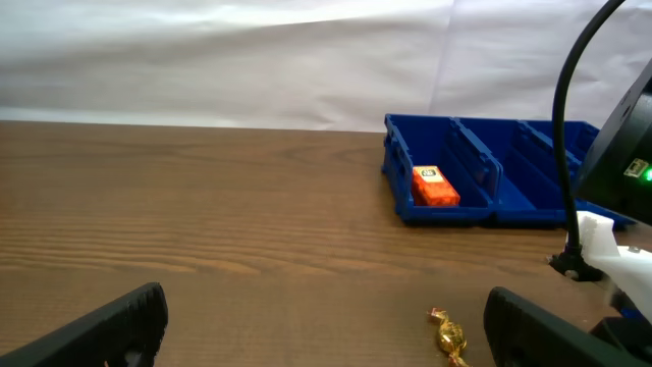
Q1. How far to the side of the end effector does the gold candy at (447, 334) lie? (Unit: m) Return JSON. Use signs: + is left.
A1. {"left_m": -0.094}

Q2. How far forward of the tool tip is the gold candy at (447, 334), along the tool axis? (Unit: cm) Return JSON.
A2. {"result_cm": 11.4}

